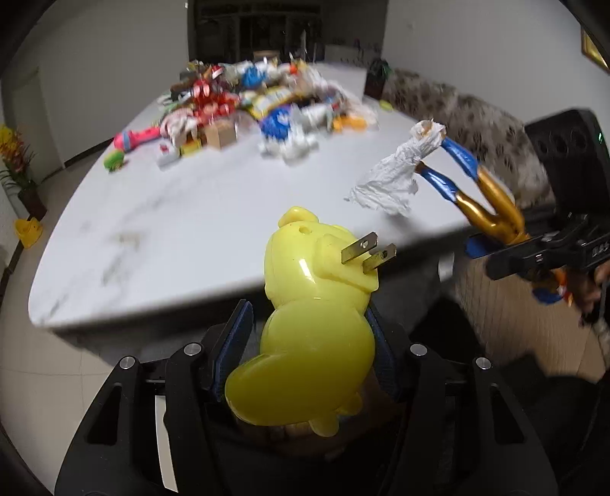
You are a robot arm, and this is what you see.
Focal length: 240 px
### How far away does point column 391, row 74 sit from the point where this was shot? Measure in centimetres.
It's roughly 155.7 centimetres from the lens.

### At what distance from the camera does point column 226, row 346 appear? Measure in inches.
Its depth is about 2.9 inches.

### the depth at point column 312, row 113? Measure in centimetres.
Estimated at 35.0 centimetres.

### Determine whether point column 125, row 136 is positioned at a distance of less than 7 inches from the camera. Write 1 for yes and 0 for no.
0

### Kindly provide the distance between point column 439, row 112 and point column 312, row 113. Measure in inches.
roughly 59.0 inches

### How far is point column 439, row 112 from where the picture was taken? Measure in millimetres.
About 1261 millimetres.

